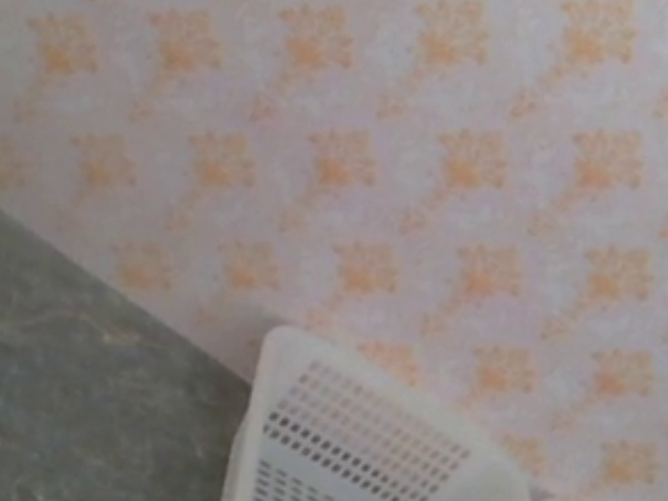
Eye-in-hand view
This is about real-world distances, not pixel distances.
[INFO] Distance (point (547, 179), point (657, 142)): 8 cm
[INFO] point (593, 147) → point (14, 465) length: 45 cm
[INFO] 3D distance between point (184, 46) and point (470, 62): 20 cm
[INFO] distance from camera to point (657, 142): 63 cm
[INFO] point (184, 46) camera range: 64 cm
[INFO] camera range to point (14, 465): 59 cm
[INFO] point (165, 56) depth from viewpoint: 65 cm
